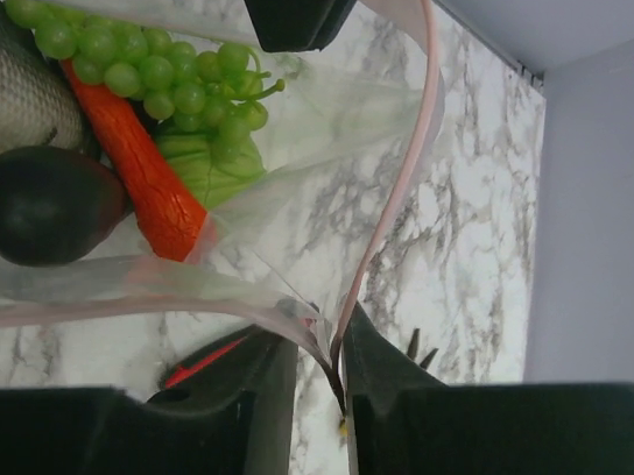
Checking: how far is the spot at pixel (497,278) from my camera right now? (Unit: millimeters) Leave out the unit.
634

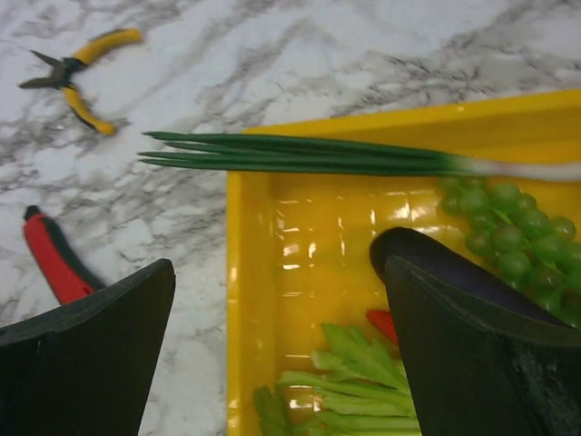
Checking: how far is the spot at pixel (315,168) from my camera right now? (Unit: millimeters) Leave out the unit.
254

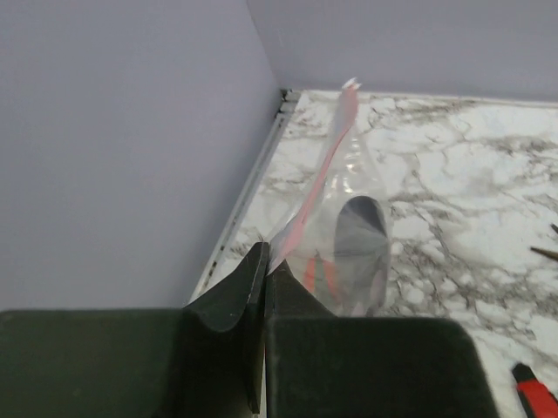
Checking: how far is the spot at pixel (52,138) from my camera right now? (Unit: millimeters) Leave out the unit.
336

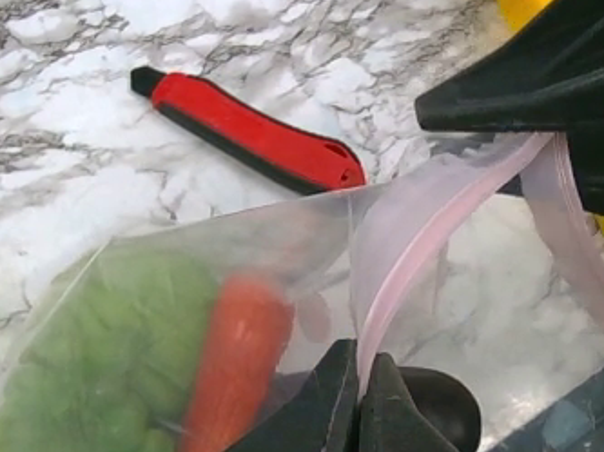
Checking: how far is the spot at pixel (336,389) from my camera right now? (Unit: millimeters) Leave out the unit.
113

